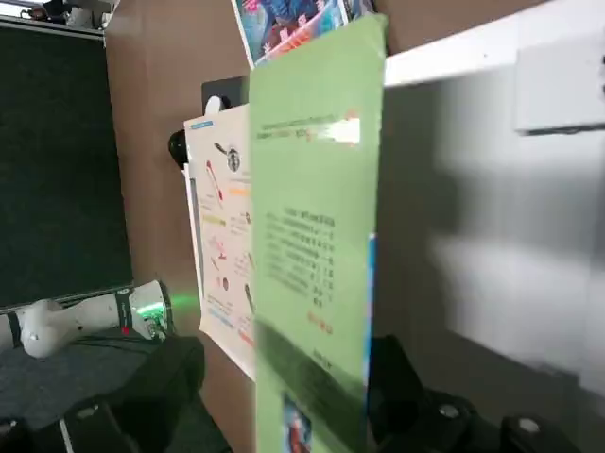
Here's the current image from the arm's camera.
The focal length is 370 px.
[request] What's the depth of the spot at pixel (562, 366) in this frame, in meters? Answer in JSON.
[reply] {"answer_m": 0.131}
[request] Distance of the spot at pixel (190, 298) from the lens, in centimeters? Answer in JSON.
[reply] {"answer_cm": 97.3}
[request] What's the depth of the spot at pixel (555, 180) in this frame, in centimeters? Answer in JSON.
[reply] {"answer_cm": 12.5}
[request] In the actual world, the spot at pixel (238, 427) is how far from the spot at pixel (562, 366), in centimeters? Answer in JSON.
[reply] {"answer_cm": 79.4}
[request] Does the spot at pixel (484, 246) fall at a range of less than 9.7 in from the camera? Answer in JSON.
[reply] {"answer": true}
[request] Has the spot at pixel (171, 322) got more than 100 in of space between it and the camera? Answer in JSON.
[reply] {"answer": false}
